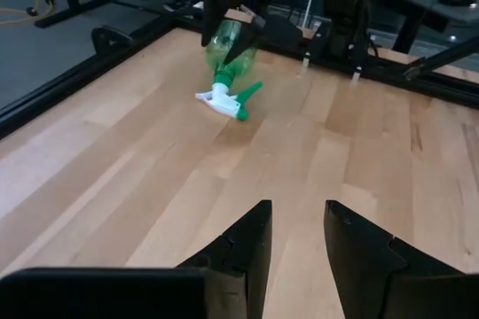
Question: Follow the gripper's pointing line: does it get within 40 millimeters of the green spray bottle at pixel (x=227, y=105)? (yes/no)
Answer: no

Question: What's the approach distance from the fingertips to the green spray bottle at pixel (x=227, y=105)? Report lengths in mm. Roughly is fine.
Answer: The green spray bottle at pixel (x=227, y=105) is 357 millimeters ahead.

